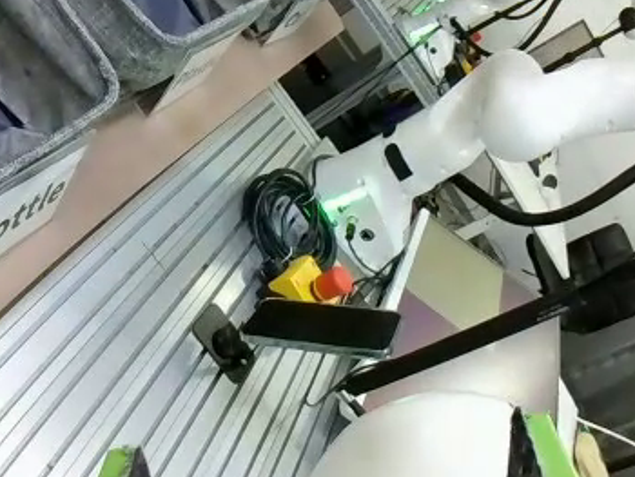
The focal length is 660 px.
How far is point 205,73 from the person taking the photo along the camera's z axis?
66.8 centimetres

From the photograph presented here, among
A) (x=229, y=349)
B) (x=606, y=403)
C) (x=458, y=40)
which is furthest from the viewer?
(x=606, y=403)

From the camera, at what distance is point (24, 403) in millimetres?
509

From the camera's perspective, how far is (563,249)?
224.1 centimetres

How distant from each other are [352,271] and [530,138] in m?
0.337

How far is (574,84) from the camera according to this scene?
2.700 ft

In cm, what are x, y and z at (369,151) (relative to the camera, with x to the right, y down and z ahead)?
(7.9, -13.4, 100.1)

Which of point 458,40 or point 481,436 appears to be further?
point 458,40

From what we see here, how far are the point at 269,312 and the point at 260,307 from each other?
0.056ft

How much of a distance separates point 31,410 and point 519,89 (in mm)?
690

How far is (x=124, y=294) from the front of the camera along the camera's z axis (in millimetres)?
654

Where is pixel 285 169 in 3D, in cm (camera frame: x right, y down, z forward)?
(-4.5, -9.9, 93.5)

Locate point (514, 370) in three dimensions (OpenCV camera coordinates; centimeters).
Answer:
(34.1, 22.6, 108.6)

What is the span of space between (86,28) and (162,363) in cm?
35.7

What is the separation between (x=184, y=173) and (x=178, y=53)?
1.058 ft

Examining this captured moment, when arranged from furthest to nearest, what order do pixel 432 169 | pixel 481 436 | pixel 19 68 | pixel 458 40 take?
pixel 458 40 > pixel 432 169 > pixel 19 68 > pixel 481 436

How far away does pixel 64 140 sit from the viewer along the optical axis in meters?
0.385

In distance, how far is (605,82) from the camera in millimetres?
817

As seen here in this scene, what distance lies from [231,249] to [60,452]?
375 millimetres

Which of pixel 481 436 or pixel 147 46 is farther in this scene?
pixel 147 46

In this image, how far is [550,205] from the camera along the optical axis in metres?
2.369

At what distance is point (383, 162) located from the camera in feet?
3.215

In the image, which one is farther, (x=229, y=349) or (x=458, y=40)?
(x=458, y=40)
